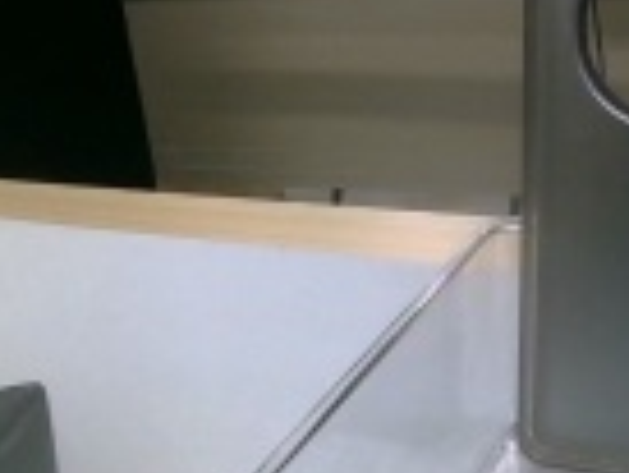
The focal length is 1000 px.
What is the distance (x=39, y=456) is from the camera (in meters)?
0.089

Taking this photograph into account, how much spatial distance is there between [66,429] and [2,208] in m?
0.336

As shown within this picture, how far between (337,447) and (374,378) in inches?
0.81

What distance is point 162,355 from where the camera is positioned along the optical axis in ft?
1.350

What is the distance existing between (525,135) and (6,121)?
1.385m

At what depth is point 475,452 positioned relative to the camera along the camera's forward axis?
291 mm

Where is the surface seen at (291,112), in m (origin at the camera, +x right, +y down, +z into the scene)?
(-0.032, -0.211, 1.794)

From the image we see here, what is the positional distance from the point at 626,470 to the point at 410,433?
0.080 m

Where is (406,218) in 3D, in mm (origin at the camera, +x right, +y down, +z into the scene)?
(53, -9, 558)

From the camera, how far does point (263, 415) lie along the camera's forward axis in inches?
14.04

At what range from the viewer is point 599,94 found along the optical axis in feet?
0.887

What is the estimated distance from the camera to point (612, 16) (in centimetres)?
144.5

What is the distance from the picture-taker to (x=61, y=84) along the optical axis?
1511 millimetres

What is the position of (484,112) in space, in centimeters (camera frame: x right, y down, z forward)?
(27.6, -19.6, 160.8)

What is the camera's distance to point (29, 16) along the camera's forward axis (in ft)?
4.859

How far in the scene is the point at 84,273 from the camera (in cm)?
50.4
